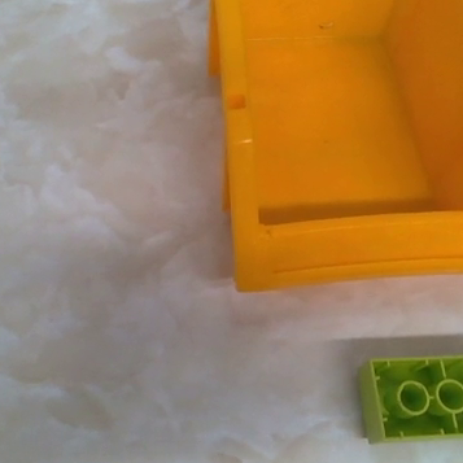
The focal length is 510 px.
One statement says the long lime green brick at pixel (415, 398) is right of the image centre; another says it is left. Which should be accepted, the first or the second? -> The first
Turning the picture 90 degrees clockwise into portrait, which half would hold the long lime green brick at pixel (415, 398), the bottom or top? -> Bottom
